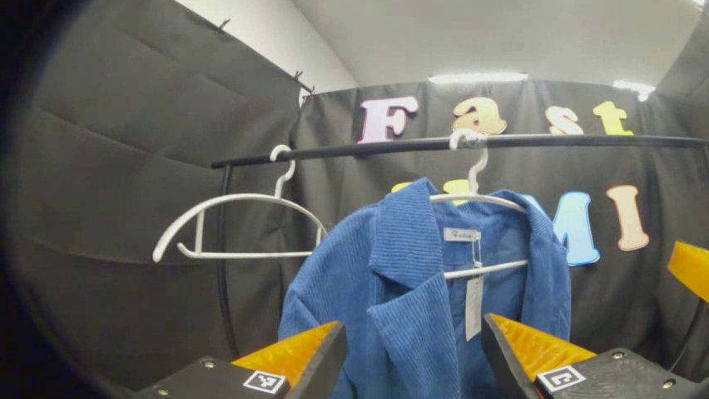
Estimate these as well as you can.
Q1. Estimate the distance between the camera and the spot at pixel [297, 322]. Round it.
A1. around 20cm

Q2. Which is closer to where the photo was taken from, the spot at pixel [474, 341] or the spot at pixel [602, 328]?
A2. the spot at pixel [474, 341]

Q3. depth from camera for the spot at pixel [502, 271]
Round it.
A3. around 31cm

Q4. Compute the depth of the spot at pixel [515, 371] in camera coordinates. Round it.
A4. around 7cm

